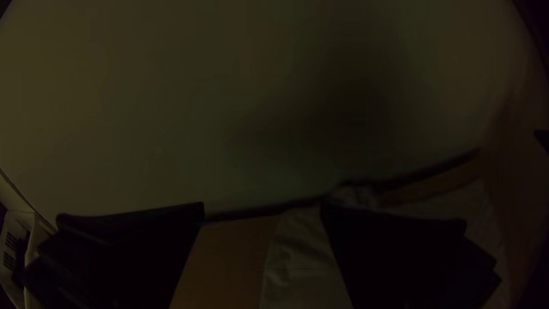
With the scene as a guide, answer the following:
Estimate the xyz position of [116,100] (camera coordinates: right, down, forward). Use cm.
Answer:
(-15.3, -5.9, 16.0)

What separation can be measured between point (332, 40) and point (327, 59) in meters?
0.02

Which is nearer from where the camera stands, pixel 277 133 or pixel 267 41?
pixel 267 41

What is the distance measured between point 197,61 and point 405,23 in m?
0.23

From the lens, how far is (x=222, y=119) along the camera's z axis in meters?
0.20

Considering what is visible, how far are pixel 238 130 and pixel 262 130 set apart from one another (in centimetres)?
2.7

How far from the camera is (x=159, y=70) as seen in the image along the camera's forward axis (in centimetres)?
15.3

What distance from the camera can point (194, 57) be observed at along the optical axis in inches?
5.99

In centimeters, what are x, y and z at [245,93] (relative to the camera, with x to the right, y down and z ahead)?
(-1.6, -6.2, 18.6)

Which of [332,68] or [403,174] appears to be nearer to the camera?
[332,68]

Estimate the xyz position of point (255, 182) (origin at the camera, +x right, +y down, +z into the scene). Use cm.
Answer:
(-1.0, 3.7, 28.4)

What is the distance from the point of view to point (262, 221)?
1.053 feet

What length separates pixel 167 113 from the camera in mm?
184

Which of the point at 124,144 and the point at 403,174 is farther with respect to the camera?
the point at 403,174

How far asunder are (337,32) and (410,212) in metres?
0.34

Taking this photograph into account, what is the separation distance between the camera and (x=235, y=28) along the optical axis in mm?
141

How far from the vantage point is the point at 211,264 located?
10.58 inches

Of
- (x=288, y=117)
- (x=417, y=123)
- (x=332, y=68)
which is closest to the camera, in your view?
(x=332, y=68)

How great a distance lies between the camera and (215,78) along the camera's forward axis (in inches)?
6.66

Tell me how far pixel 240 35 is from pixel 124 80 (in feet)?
0.40

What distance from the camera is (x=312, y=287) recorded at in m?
0.23

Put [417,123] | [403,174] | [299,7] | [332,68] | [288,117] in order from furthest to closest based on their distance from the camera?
1. [403,174]
2. [417,123]
3. [288,117]
4. [332,68]
5. [299,7]

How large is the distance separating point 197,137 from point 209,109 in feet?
0.12
